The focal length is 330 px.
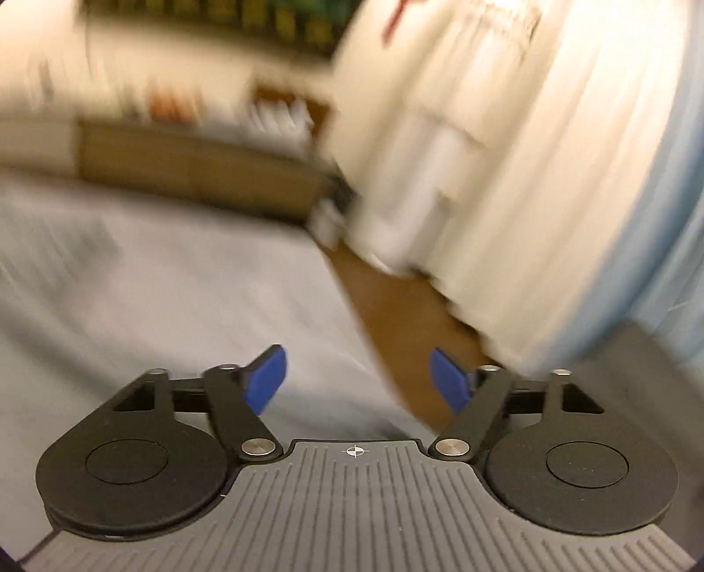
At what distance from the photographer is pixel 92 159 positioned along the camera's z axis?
38.24 inches

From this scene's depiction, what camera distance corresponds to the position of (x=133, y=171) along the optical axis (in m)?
1.085

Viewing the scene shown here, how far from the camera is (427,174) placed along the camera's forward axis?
150.1 cm

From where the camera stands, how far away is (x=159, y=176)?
1.154m

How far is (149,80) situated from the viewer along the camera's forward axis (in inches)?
44.50

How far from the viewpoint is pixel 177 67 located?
115.3 cm

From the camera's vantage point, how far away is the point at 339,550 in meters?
0.041

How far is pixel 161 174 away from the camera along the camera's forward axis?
1.152 m
